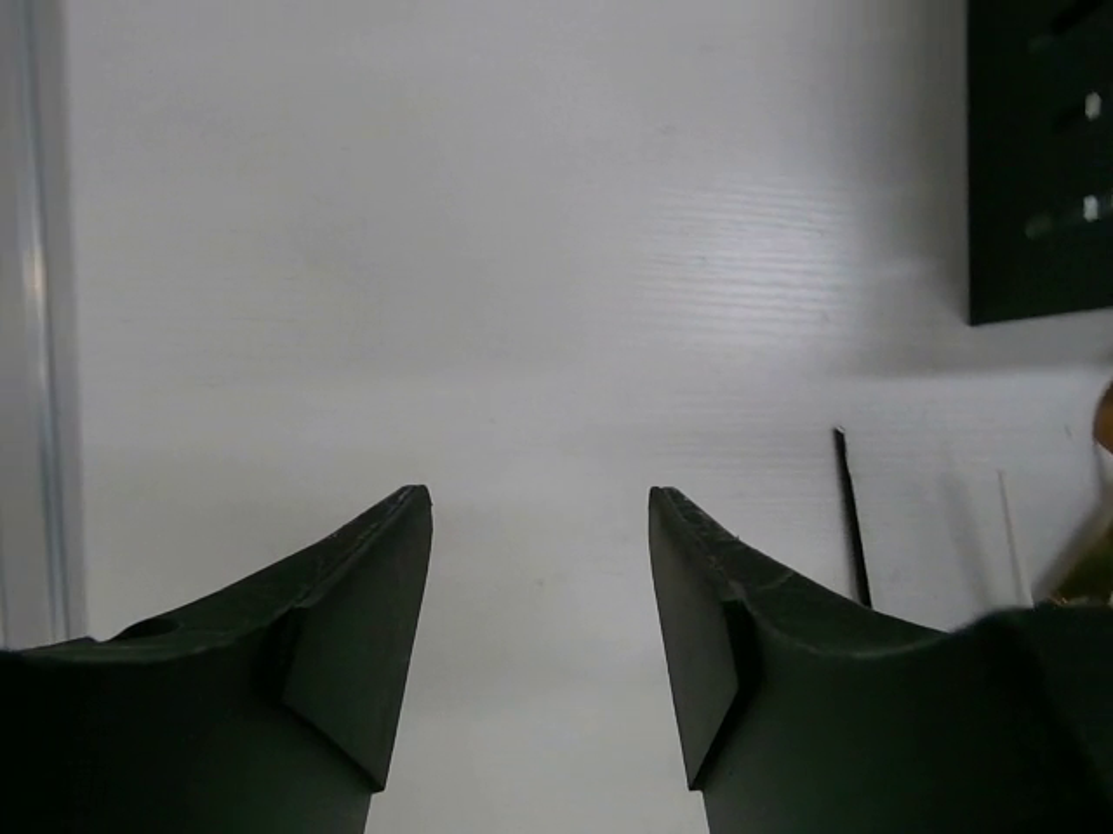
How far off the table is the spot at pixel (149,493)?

Its height is 0.0 centimeters.

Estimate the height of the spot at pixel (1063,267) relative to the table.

Its height is 5.3 centimeters.

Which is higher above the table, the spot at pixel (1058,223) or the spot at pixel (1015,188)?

The spot at pixel (1058,223) is higher.

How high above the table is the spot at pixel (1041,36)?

It's 4.4 centimeters up.

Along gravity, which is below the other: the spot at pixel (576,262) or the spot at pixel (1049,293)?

It's the spot at pixel (576,262).

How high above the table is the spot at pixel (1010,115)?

It's 2.8 centimeters up.

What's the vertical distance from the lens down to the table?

The camera is at 28.2 centimeters.

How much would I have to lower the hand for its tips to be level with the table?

The drop is 13.5 centimeters.

